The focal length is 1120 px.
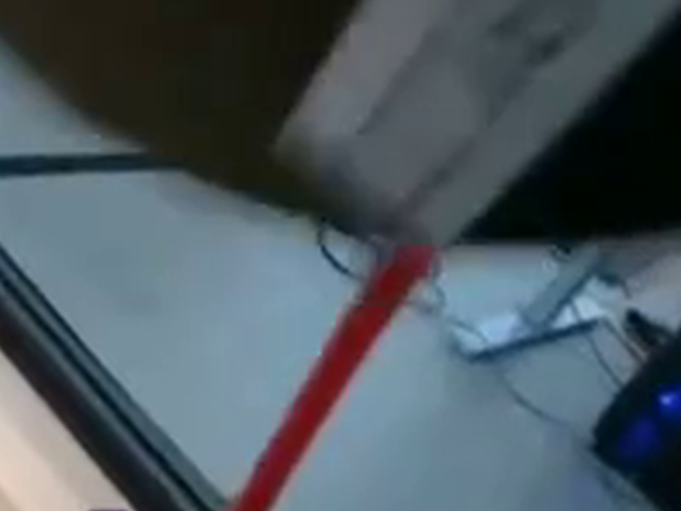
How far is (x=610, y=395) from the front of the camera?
2761 mm

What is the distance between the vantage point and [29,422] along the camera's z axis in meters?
0.463

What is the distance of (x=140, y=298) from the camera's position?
6.805 feet

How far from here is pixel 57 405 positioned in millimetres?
477

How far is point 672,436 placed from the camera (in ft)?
8.027

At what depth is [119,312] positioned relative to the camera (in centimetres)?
199.6

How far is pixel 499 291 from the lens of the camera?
114.49 inches

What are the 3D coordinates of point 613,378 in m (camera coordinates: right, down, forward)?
(0.612, 0.296, 2.850)

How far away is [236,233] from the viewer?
2.486 metres

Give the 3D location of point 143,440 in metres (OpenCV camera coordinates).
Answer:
(-0.083, 0.078, 0.467)

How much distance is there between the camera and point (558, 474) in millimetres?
2323
